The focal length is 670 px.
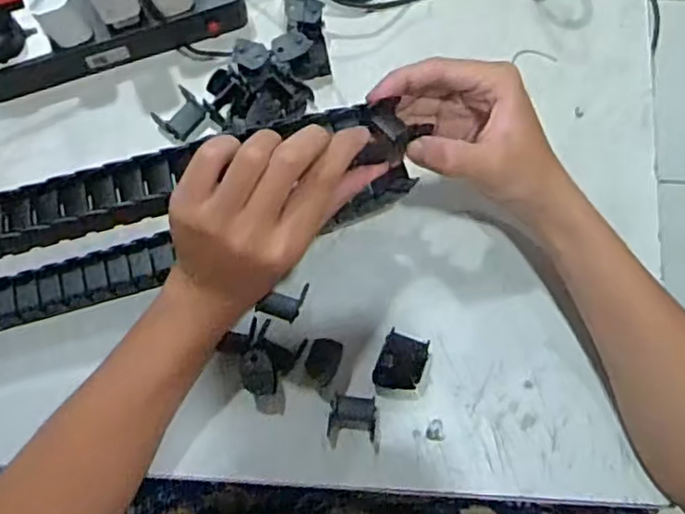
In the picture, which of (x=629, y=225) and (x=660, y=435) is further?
(x=629, y=225)

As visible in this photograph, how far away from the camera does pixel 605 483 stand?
44.5 centimetres

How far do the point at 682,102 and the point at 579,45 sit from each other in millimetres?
1115

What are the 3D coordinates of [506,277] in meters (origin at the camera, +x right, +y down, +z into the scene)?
(0.115, 0.015, 0.471)

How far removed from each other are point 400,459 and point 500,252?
0.159 metres

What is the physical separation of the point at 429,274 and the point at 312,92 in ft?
0.521

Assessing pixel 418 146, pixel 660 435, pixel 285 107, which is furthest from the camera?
pixel 285 107

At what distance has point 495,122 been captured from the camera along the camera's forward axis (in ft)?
1.271

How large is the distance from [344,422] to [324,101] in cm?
23.2

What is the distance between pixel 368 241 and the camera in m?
0.477

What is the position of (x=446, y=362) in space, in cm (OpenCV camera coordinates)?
(7.1, 7.2, 45.9)

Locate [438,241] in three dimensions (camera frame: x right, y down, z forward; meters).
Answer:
(0.068, -0.011, 0.476)

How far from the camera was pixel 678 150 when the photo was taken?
1455 millimetres

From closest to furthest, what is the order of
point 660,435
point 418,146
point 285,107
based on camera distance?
point 418,146 < point 660,435 < point 285,107

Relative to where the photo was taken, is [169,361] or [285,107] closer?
[169,361]

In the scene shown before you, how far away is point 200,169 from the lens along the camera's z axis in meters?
0.333

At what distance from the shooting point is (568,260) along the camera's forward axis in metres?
0.416

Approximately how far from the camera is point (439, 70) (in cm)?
38.3

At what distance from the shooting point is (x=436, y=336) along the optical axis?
1.515ft

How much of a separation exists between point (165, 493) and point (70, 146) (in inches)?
14.22

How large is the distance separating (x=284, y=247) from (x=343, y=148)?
60mm

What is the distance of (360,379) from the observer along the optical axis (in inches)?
17.84

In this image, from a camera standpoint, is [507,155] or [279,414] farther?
[279,414]
